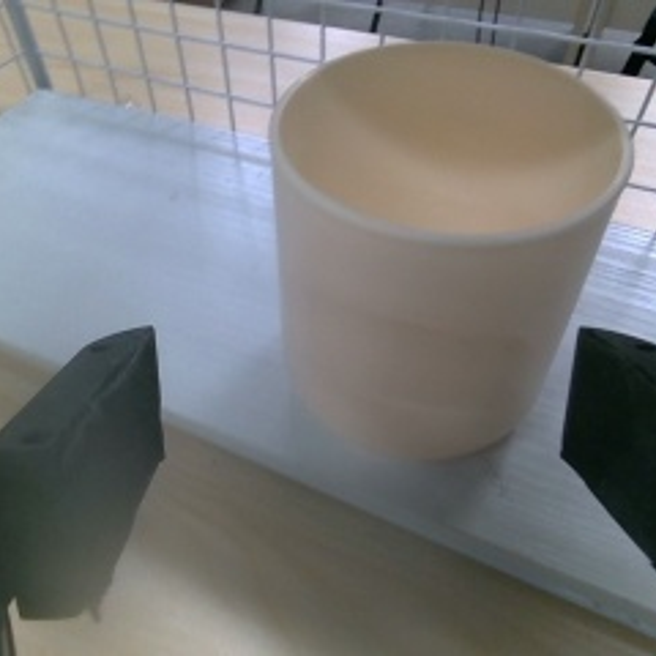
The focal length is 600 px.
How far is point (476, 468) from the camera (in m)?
0.178
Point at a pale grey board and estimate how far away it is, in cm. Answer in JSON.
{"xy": [80, 230], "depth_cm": 25.8}
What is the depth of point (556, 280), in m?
0.133
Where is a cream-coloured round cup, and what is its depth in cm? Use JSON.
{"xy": [455, 151], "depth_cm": 17.6}
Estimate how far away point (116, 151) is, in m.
0.296
